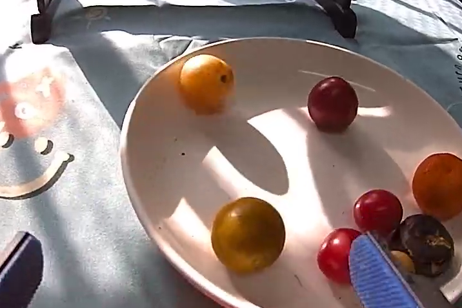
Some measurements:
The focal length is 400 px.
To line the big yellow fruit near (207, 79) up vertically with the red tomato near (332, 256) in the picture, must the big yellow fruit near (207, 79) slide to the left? No.
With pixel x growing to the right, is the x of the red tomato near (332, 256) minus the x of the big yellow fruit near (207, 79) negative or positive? Positive.
